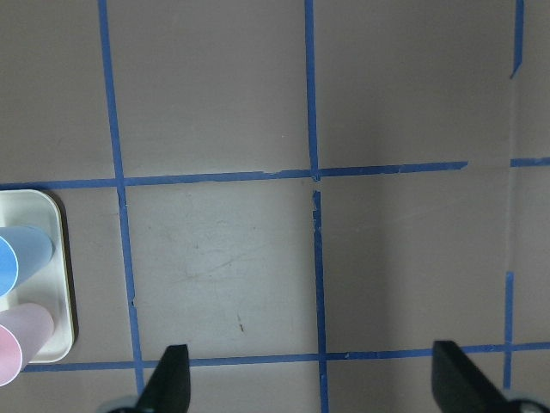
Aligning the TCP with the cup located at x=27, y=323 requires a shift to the left.
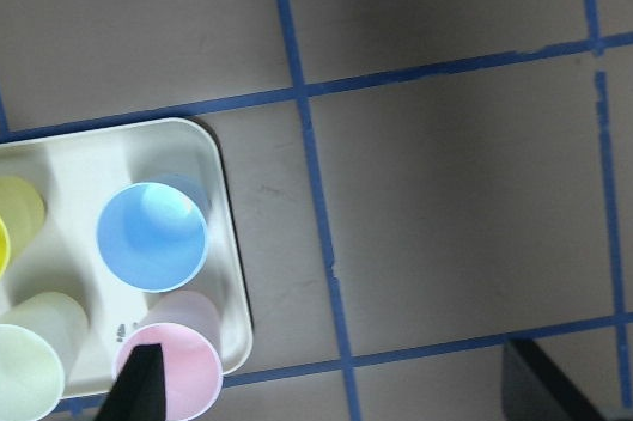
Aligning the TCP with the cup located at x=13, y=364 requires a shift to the left.
